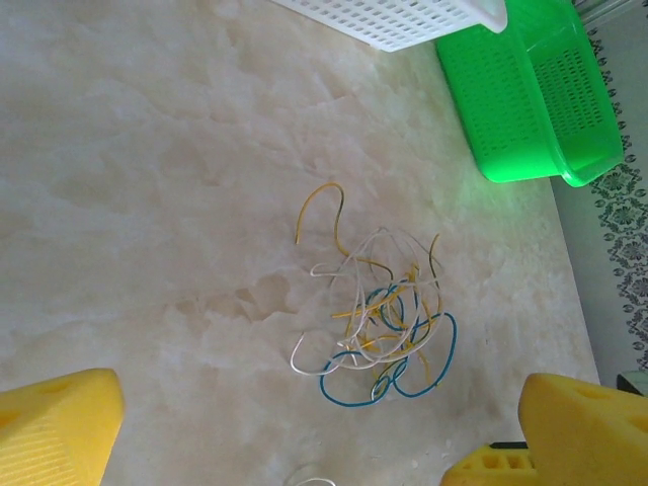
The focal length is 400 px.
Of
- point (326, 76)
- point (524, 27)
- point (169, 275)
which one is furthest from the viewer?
point (524, 27)

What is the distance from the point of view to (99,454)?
0.284 ft

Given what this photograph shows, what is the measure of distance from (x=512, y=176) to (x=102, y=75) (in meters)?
0.426

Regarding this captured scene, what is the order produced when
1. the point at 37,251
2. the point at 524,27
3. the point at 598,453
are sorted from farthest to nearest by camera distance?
the point at 524,27
the point at 37,251
the point at 598,453

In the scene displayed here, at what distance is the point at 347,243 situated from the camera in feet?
0.998

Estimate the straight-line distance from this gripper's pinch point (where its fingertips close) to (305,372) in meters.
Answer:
0.164

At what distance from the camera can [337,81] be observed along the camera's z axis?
0.342 m

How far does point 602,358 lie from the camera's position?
659 millimetres

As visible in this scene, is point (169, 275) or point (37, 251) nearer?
point (37, 251)

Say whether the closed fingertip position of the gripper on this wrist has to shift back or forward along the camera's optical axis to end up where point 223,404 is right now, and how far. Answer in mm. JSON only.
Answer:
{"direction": "forward", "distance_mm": 119}

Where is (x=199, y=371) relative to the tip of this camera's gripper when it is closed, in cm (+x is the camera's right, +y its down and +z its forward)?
(-6.2, 3.1, 11.5)

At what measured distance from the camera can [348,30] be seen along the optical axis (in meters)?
0.358

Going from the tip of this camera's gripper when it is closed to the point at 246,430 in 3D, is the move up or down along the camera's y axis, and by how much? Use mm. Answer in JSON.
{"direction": "down", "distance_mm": 67}

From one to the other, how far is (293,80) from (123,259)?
189 mm

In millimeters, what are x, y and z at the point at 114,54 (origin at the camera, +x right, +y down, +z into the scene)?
(-111, -106, 217)

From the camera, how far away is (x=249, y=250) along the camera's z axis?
9.67 inches

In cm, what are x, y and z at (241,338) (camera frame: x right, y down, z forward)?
(-4.3, 5.3, 22.9)

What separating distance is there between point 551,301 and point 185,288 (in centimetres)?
51.5

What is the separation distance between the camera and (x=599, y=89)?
63.0 centimetres

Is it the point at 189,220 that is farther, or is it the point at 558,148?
the point at 558,148

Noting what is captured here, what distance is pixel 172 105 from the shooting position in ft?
0.766

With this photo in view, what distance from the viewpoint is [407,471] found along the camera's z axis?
0.291 metres

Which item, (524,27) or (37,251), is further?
(524,27)

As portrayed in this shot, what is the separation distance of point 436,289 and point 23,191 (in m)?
0.316

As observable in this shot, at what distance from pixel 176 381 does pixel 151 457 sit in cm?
3.5

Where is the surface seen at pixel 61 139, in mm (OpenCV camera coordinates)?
(-123, -52, 190)

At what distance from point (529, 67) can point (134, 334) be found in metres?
0.418
